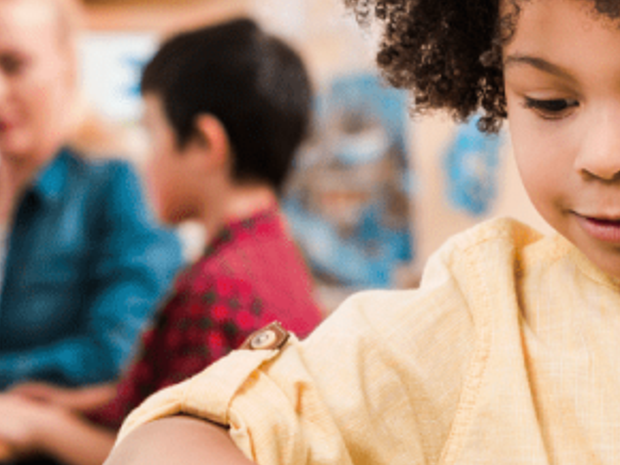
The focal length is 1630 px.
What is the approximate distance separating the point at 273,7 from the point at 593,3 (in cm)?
322

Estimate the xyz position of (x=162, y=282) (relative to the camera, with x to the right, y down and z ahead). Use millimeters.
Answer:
(-211, 72, 2326)

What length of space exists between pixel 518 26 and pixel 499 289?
0.13 m

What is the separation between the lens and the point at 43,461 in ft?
7.40

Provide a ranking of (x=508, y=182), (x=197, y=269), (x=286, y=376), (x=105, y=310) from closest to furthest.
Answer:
(x=286, y=376) < (x=197, y=269) < (x=105, y=310) < (x=508, y=182)

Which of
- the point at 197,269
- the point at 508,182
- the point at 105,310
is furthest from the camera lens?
the point at 508,182

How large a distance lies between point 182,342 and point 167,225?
52 centimetres

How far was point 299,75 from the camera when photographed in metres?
2.10

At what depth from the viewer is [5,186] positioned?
2468 millimetres

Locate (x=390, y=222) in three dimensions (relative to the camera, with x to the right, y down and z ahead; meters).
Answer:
(0.17, -0.02, 3.48)

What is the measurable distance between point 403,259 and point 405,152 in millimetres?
226

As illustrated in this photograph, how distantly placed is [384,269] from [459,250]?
270 centimetres

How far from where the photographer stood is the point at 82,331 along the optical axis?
233 centimetres

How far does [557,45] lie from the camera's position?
2.30ft

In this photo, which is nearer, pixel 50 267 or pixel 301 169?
pixel 50 267

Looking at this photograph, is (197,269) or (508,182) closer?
(197,269)

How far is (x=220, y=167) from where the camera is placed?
2.04 metres

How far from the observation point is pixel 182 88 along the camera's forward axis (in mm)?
2026

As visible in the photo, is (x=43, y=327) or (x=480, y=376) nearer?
(x=480, y=376)

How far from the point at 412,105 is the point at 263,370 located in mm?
251

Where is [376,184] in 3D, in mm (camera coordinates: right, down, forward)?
(139, -102, 3490)

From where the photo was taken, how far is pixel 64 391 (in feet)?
7.04

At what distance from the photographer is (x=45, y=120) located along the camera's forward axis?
238cm
